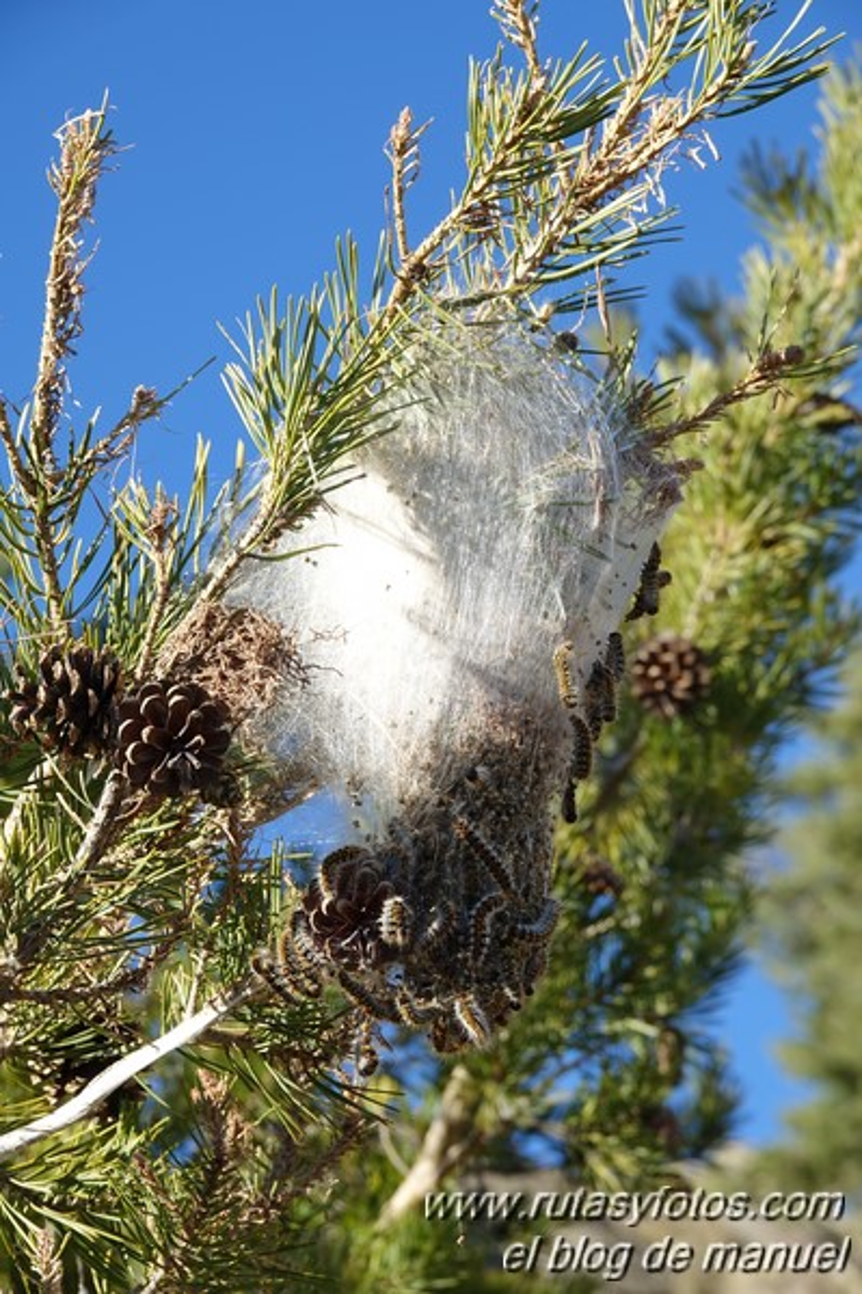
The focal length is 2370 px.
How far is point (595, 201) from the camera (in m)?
0.94
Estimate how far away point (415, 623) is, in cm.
101.3
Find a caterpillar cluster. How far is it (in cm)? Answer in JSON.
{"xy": [435, 908], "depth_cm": 95.1}
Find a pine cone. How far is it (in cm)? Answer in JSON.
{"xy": [348, 908], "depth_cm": 92.2}
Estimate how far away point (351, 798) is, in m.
1.01
